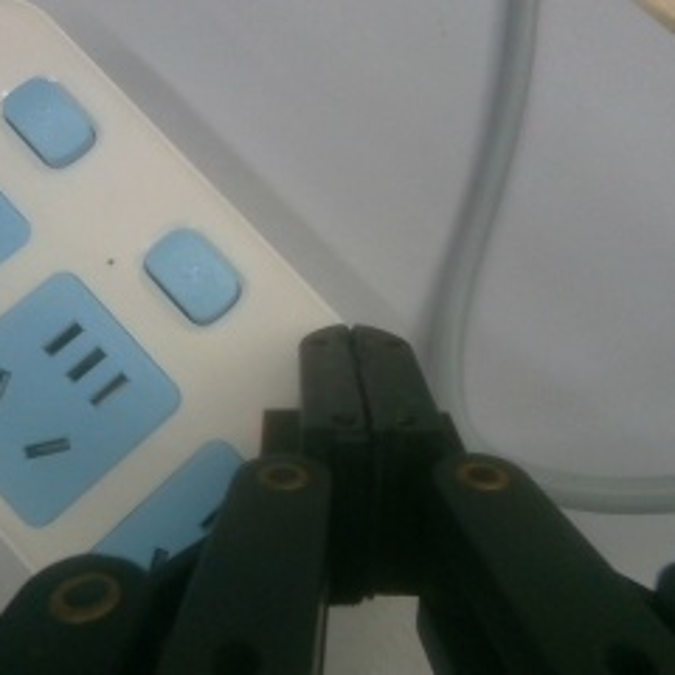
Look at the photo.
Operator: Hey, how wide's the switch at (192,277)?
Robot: 1.3 centimetres.
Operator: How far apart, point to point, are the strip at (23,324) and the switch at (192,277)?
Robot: 3.2 centimetres.
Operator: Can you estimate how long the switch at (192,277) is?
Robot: 1.9 centimetres.
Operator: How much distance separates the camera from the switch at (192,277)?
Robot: 11.5 centimetres.
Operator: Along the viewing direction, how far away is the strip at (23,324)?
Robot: 11.1 centimetres.
